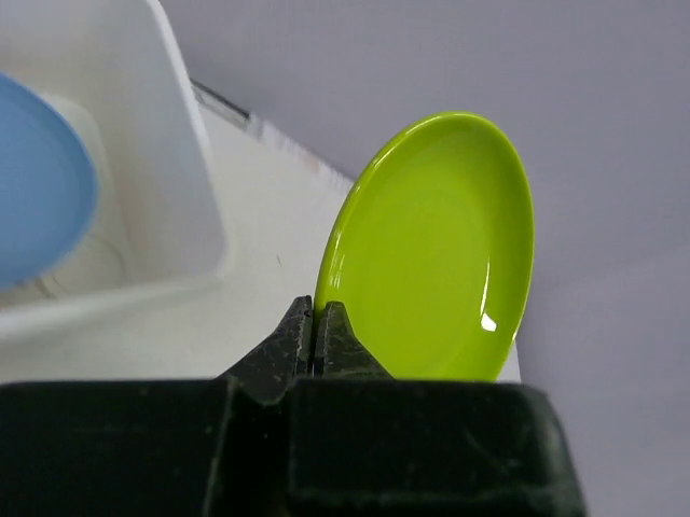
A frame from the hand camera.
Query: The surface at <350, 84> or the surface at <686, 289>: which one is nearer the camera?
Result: The surface at <350, 84> is in front.
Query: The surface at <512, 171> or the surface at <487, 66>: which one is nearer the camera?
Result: The surface at <512, 171> is in front.
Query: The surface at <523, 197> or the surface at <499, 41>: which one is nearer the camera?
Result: The surface at <523, 197> is in front.
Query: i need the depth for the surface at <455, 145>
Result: 18.5cm from the camera.
